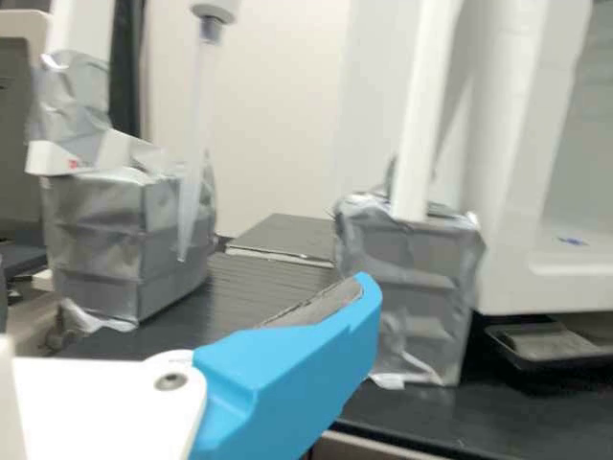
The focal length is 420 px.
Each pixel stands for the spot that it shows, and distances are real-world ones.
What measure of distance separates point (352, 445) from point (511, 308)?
0.15 meters

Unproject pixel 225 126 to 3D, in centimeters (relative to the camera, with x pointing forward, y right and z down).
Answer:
(111.6, -22.6, -27.8)

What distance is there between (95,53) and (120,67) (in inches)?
35.39

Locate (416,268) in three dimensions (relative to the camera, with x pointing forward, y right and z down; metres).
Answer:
(0.265, 0.067, 0.025)

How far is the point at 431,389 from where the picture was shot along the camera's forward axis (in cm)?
27.7

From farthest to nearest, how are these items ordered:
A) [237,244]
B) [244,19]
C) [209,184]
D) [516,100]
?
1. [244,19]
2. [237,244]
3. [209,184]
4. [516,100]

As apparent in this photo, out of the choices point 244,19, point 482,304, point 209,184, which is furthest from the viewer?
point 244,19

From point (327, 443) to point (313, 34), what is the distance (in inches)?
38.38

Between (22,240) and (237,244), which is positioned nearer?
(22,240)

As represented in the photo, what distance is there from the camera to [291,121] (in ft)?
3.52

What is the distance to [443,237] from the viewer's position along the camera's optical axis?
0.26 metres

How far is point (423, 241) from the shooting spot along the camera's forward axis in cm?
26.0

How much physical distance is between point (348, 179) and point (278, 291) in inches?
7.56

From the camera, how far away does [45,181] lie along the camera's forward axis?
33.6 centimetres

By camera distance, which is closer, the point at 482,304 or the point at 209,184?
the point at 482,304

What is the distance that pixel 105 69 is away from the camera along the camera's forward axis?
341mm

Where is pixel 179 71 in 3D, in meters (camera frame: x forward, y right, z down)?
(1.139, -0.353, -0.430)

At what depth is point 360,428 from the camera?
23.8 cm

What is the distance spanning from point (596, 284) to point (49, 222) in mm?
431

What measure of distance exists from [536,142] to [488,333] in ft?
0.44

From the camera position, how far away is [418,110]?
253 millimetres

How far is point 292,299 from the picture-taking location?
1.332 ft

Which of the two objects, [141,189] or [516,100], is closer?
[516,100]
